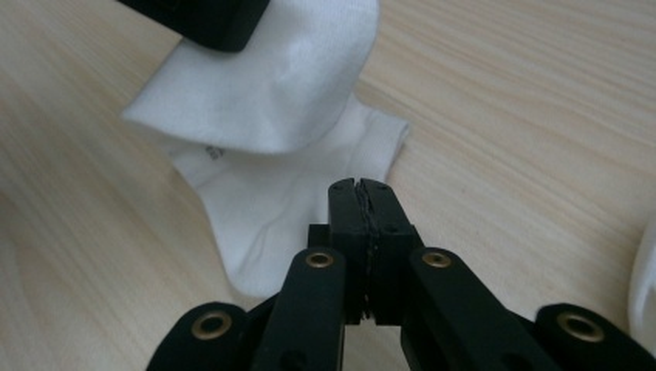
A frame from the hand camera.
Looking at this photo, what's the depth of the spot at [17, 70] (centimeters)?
approximately 17.8 centimeters
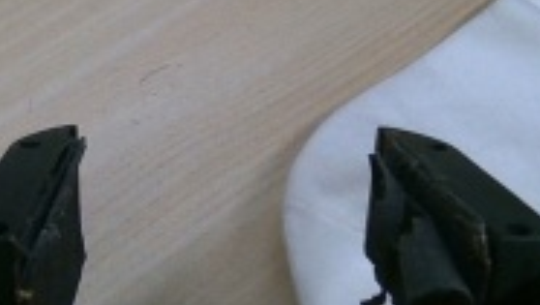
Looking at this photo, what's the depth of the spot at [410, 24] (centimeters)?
approximately 19.0 centimeters
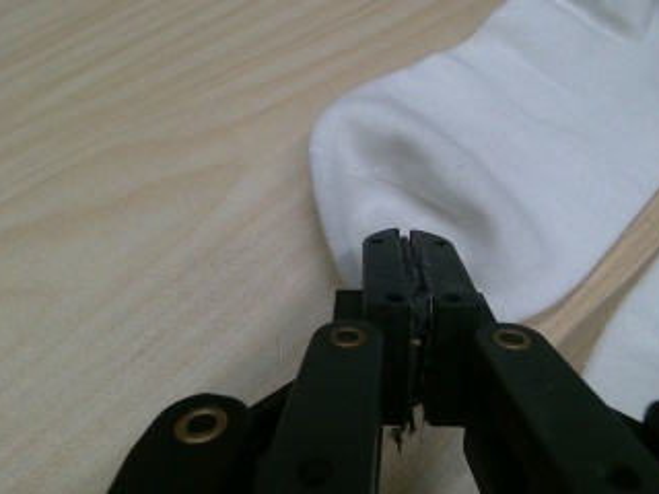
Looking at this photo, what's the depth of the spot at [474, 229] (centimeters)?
approximately 10.5 centimeters
